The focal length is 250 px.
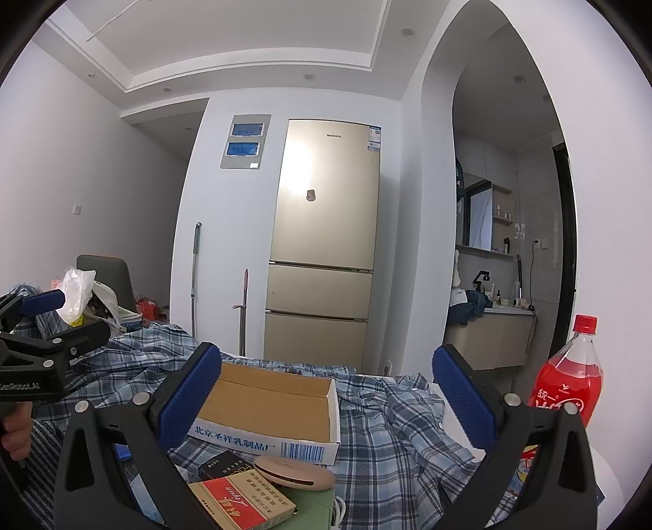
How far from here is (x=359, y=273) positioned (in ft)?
4.06

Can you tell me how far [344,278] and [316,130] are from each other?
820 mm

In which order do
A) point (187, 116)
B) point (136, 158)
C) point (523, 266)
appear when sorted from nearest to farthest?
1. point (523, 266)
2. point (187, 116)
3. point (136, 158)

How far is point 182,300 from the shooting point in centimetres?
173.3

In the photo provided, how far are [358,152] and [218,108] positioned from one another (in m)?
1.45

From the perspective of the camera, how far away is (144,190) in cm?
253.5

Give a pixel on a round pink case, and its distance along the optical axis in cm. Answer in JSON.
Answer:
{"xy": [293, 472], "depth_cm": 17.2}

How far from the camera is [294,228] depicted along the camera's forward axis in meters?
1.23

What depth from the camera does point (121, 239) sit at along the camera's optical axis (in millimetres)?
2269

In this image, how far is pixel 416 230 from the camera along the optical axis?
4.489 feet

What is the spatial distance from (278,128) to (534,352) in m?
2.68

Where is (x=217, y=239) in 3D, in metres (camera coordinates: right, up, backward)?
(-0.797, 0.240, -1.730)

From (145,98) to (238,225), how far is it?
1912 mm

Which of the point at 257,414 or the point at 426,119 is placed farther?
the point at 426,119

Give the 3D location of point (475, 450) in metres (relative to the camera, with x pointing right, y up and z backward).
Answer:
(0.218, -0.257, -0.244)

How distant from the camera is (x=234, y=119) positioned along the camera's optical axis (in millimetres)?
1708

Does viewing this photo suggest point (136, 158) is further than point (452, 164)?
Yes

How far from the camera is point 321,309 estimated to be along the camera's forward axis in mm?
1240

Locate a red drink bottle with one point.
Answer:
[571, 386]
